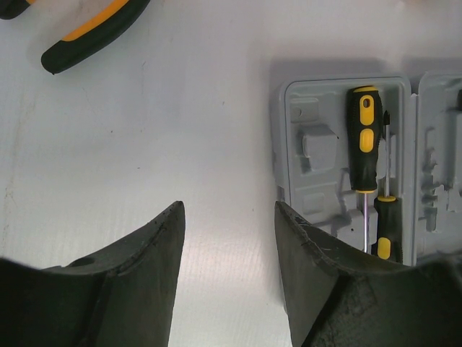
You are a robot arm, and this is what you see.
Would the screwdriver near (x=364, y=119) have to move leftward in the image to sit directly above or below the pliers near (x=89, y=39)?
Yes.
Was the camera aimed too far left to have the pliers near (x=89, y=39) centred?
No.
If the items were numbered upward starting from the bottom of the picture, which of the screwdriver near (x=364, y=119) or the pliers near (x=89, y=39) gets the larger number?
The pliers.
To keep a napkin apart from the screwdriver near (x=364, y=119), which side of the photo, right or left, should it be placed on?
Left.
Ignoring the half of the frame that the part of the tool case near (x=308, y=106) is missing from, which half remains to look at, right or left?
Right.
